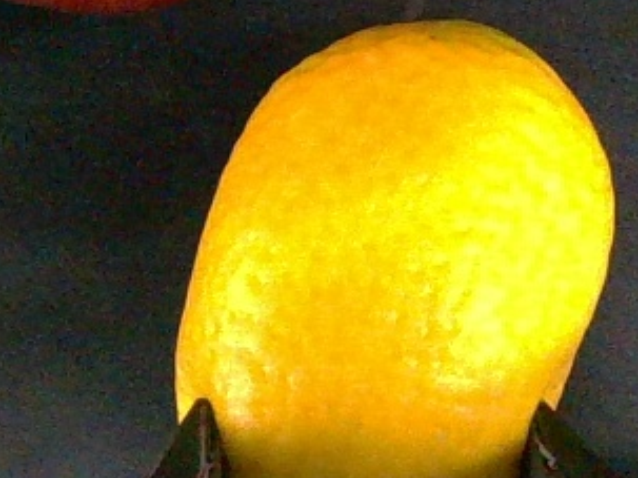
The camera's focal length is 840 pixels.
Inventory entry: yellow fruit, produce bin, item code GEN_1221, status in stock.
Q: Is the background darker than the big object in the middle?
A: Yes, the background is much darker.
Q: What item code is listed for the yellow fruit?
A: GEN_1221
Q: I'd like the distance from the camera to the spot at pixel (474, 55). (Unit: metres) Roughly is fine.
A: 0.10
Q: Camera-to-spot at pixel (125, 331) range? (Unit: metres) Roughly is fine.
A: 0.15
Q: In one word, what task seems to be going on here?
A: Grasping
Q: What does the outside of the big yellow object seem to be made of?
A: Fruit peel
